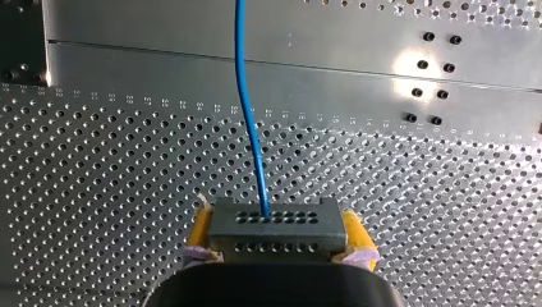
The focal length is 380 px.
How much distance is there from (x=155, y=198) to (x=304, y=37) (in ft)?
0.865

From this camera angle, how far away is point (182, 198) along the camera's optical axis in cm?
48.1

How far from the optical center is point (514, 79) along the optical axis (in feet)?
1.438

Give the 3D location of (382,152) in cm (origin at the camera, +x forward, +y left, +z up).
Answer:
(46.5, -13.3, 1.4)

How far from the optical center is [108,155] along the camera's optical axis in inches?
18.22

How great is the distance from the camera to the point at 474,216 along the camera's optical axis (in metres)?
0.492

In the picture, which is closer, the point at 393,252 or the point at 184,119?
the point at 184,119

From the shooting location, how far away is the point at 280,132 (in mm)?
457

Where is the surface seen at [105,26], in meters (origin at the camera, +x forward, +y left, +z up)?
(0.418, 0.181, 0.149)

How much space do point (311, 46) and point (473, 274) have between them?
0.370 metres

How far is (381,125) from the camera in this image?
45.4 centimetres

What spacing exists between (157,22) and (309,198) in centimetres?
27.0

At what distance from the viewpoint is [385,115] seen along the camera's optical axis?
1.479 feet

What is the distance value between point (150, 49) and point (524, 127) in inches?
17.37

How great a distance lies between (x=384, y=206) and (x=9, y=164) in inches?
18.18

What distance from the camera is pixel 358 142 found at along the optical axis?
460mm

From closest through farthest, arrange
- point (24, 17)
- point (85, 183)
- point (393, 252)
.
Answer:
1. point (24, 17)
2. point (85, 183)
3. point (393, 252)

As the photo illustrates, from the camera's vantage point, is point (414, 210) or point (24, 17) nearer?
point (24, 17)

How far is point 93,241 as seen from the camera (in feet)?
1.634

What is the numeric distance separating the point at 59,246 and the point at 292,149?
0.326 metres

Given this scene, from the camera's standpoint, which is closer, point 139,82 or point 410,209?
point 139,82

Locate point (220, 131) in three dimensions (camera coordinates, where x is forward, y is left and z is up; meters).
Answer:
(0.455, 0.062, 0.039)

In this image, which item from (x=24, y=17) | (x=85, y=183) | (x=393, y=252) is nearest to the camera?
(x=24, y=17)
